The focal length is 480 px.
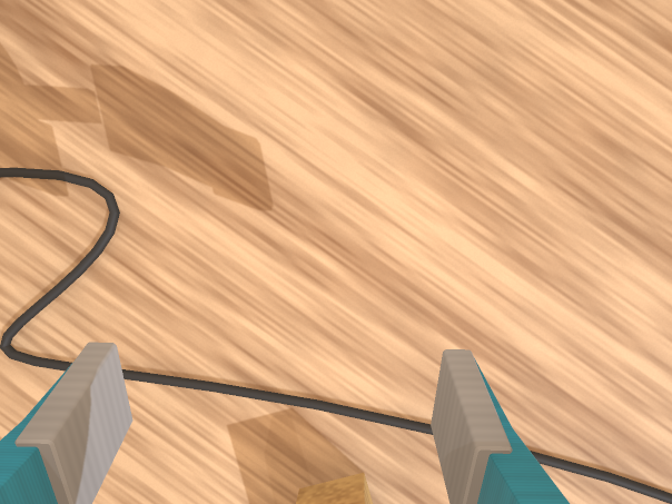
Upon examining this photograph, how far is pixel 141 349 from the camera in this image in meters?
0.221

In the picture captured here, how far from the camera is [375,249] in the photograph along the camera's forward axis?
214 mm

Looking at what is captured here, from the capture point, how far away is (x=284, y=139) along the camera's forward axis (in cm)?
21.4

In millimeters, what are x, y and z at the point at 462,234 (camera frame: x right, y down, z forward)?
(56, -8, 212)

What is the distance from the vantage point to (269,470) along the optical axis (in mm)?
220

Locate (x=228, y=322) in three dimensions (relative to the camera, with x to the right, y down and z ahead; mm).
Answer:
(-49, 32, 219)

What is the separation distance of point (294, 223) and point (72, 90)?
0.390 ft

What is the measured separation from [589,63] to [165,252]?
20.6cm

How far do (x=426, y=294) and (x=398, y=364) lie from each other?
0.034 m

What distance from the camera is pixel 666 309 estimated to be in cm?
20.9

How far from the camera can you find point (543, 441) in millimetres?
213

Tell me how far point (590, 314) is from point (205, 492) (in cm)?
19.3

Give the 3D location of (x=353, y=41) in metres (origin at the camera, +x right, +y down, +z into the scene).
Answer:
(0.008, -0.093, 0.211)

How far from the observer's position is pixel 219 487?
0.727 ft

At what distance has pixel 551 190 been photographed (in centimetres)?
20.9

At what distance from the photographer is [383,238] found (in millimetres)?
214

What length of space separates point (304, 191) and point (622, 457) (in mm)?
185

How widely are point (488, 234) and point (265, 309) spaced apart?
4.18 inches
